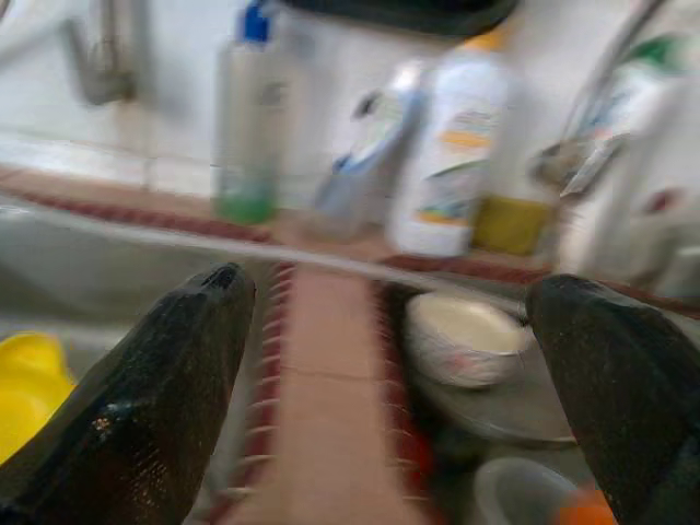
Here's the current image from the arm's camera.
Between pixel column 374, row 368 and the white bowl @ column 470, row 340, the object deeper in the scene is the white bowl @ column 470, row 340.
The camera depth at pixel column 506, row 100 is 16.4 in.
From where the picture was taken, pixel column 662, row 90 is about 16.6 in away.
Looking through the camera, pixel column 483, row 307 is about 17.1 in away.
